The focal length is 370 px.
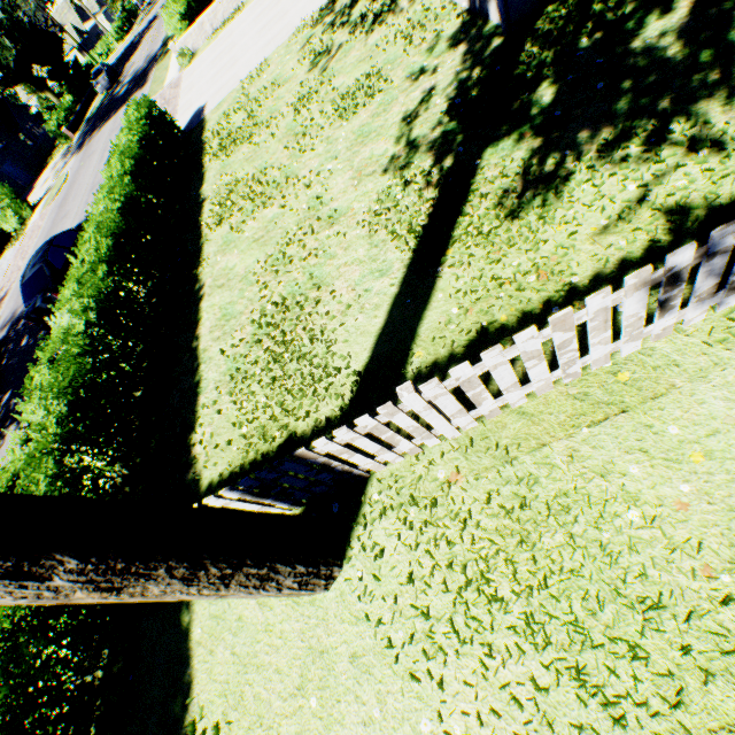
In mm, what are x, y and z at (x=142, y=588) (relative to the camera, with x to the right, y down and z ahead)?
(-1507, 1484, 2467)

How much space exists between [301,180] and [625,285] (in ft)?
25.0

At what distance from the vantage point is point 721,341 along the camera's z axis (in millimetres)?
3211

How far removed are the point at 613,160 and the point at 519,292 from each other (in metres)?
2.04

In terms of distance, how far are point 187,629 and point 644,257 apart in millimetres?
7003

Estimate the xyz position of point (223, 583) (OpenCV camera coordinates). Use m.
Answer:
(-1.15, 1.73, 2.94)

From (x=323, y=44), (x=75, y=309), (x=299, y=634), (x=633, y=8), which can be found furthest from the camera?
(x=323, y=44)

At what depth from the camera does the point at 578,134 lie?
495 cm

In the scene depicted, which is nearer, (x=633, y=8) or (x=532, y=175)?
(x=532, y=175)

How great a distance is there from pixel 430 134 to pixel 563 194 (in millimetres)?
3121

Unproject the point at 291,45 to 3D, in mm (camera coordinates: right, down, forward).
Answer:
(-2711, -11436, 13047)

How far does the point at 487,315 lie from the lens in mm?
4492

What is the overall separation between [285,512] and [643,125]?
20.8 feet

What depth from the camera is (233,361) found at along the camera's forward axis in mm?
6699

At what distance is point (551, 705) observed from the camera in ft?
9.18

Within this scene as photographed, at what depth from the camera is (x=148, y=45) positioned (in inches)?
1437

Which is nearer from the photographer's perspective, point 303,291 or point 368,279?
point 368,279

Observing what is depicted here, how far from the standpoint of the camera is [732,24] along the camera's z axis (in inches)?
176

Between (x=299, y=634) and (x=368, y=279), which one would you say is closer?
(x=299, y=634)

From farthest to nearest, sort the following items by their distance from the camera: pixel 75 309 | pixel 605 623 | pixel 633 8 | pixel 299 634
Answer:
1. pixel 75 309
2. pixel 633 8
3. pixel 299 634
4. pixel 605 623

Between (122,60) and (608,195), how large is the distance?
60995 mm

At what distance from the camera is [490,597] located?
3229mm

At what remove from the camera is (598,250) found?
4121 millimetres
